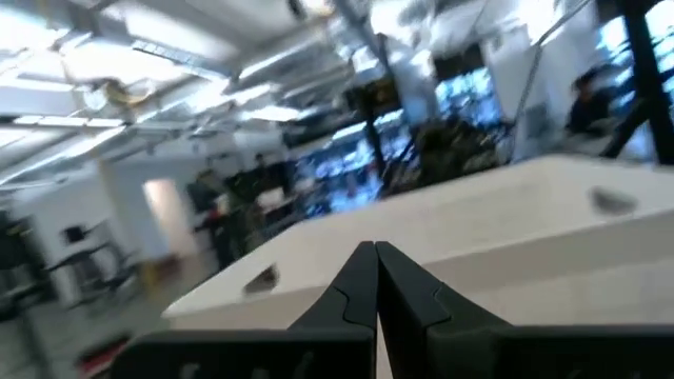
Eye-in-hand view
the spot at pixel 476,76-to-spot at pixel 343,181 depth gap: 2 feet.
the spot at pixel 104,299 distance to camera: 15 feet.
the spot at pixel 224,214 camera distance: 13 feet.
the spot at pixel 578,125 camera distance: 12 feet.
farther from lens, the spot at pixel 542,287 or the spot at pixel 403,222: The spot at pixel 403,222.
